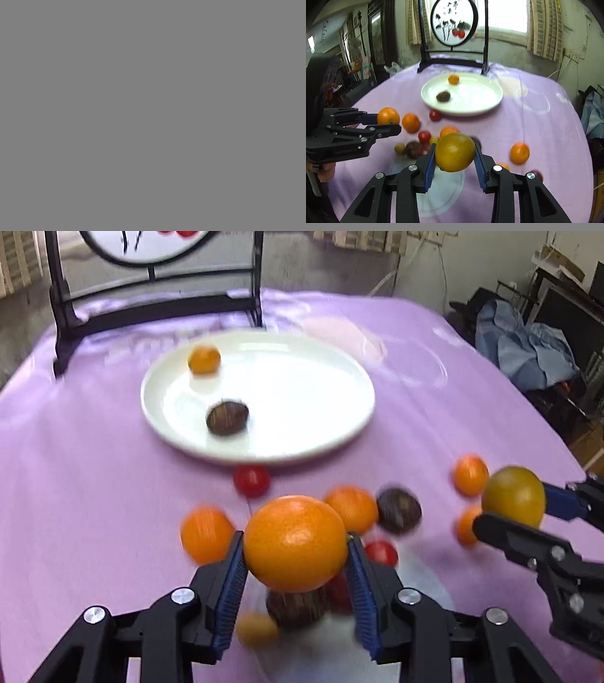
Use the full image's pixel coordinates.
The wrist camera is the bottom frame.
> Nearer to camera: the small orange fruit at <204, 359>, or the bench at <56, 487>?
bench
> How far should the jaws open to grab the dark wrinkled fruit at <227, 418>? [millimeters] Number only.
41
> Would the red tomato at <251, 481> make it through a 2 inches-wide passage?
yes
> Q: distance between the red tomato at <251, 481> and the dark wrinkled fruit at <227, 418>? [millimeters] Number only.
72
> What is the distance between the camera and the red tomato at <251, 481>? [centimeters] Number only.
24.1
